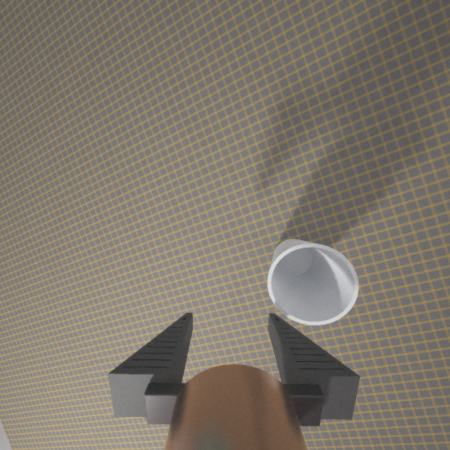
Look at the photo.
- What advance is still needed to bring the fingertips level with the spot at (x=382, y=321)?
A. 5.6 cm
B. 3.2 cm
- A
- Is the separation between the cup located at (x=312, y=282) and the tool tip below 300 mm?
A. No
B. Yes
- B
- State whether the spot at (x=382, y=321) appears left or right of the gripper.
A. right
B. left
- A
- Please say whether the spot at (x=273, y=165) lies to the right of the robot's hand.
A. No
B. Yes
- B
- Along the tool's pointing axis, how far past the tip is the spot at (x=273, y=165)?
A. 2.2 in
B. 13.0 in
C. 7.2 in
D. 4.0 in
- D
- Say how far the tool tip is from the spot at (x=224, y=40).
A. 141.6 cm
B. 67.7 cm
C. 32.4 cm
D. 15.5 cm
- C
